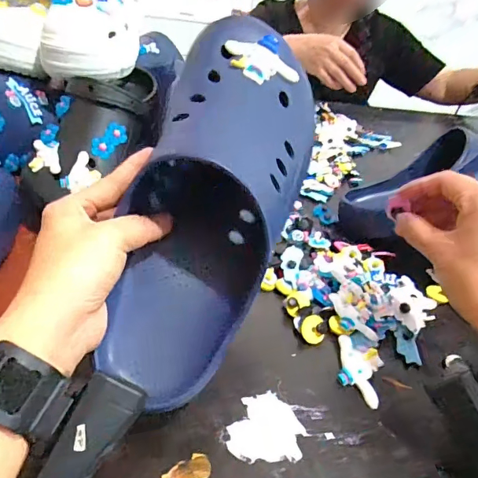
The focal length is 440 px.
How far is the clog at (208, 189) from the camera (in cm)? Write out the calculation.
Endpoints: (275, 32), (129, 383)
Physical size ≈ 26.7 cm
Apparent size = √((275 - 129)² + (383 - 32)²) = 380 px
Depth = focal length × physical size / apparent size = 440 × 26.7 / 380 = 30.9 cm
